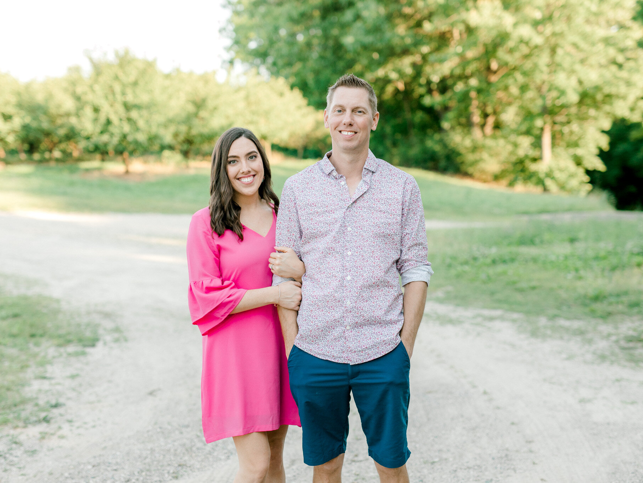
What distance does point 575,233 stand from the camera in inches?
530

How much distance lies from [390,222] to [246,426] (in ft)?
3.87

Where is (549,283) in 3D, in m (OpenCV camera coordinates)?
(3.67, 0.68, 8.90)

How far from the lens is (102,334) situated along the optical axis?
650 centimetres

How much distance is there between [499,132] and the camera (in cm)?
3265

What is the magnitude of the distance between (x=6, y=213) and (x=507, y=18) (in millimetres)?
20455

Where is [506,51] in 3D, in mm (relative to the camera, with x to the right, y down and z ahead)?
(8875, -9121, 26570)

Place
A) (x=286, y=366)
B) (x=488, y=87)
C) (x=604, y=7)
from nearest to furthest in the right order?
(x=286, y=366) → (x=604, y=7) → (x=488, y=87)

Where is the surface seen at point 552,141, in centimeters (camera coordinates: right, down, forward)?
(1302, -562, 3117)

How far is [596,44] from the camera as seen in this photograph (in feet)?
83.8

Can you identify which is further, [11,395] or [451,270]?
[451,270]

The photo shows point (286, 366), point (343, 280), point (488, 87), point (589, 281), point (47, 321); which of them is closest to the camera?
point (343, 280)

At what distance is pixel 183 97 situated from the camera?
32479 mm

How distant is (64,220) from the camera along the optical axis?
1577 cm

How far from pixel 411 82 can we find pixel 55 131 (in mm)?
22796

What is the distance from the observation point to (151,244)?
40.6ft

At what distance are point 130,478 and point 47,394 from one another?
1.73 metres

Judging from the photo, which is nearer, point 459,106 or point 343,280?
point 343,280

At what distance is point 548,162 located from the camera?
29203 millimetres

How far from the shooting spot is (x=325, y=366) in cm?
232

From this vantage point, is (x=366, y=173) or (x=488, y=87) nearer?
(x=366, y=173)

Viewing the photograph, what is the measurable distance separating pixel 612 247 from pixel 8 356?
35.3 feet

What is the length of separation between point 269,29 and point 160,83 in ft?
22.2
